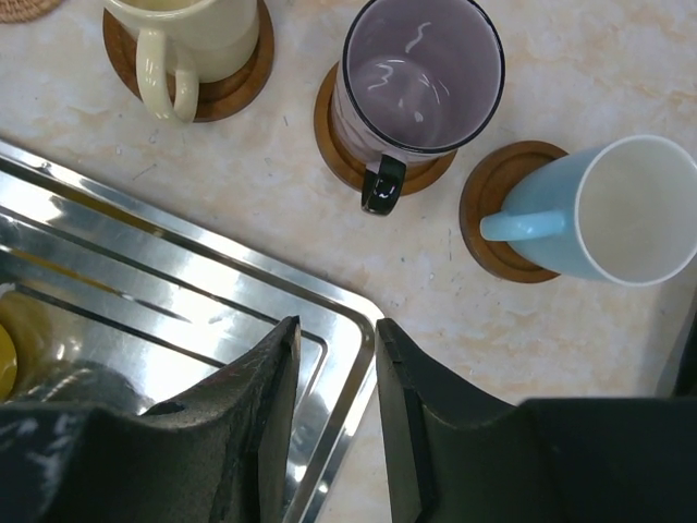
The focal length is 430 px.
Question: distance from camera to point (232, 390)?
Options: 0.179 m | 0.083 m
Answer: 0.083 m

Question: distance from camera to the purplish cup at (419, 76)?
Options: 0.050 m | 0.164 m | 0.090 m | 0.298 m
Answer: 0.298 m

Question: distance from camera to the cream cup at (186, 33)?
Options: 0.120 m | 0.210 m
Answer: 0.210 m

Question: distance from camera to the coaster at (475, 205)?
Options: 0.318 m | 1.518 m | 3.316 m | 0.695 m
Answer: 0.318 m

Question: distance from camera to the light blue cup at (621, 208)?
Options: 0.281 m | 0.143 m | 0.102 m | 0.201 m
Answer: 0.281 m

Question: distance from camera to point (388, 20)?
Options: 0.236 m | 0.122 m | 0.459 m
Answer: 0.236 m

